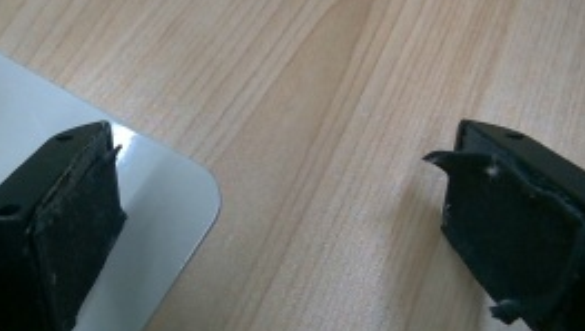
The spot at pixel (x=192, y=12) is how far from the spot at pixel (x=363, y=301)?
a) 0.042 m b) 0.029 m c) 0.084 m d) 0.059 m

c)

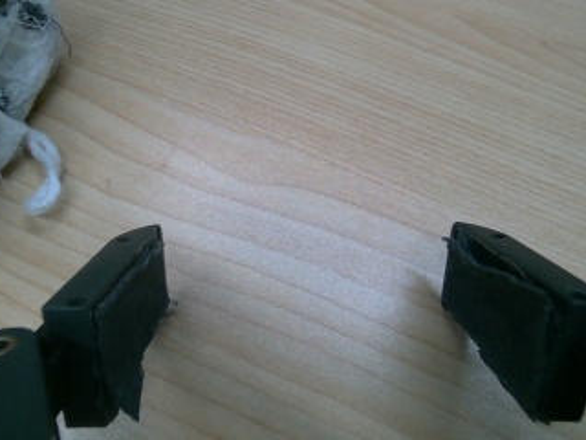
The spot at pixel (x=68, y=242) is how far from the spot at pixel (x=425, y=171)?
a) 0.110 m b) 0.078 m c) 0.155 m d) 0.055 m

a)

